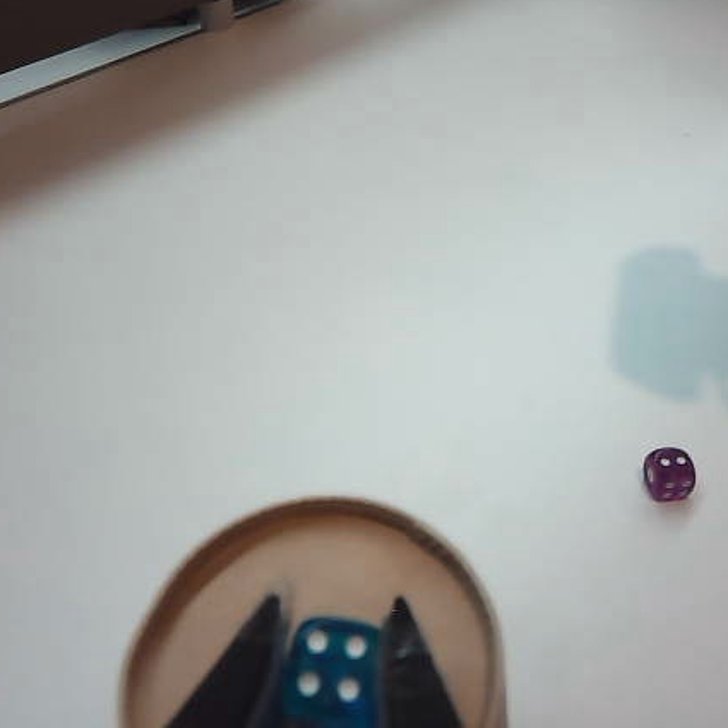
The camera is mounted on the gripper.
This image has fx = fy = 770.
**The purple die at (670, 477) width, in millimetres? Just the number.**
15

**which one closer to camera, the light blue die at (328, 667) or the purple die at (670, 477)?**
light blue die

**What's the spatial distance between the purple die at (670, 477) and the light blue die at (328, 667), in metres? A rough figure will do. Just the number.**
0.16

